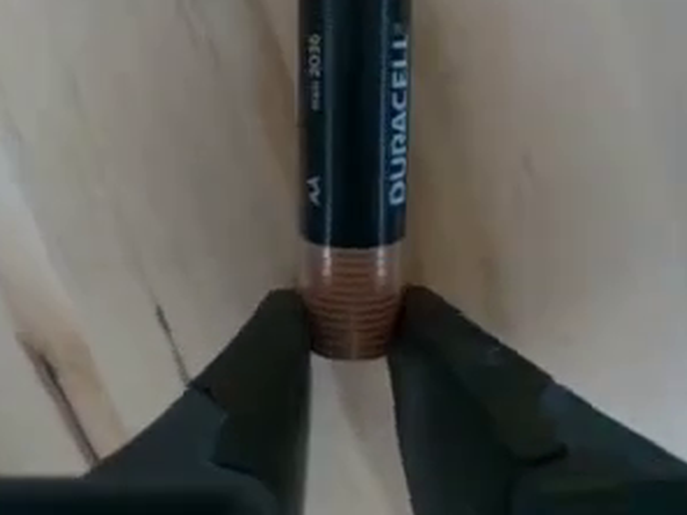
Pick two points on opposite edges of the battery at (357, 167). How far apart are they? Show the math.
Actual size ≈ 1.1 cm
Opposite edges: (300, 167), (407, 167)
Size in pixels = 407 − 300 = 107 px
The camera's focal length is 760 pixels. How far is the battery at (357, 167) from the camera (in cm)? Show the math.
Depth = focal length × actual size ÷ size in pixels = 760 × 1.1 ÷ 107 = 7.8 cm
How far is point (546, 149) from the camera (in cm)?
8.2
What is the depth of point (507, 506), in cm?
6.2
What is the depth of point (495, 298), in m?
0.087
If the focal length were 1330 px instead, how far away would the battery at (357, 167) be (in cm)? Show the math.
Depth = focal length × actual size ÷ size in pixels = 1330 × 1.1 ÷ 107 = 13.7 cm
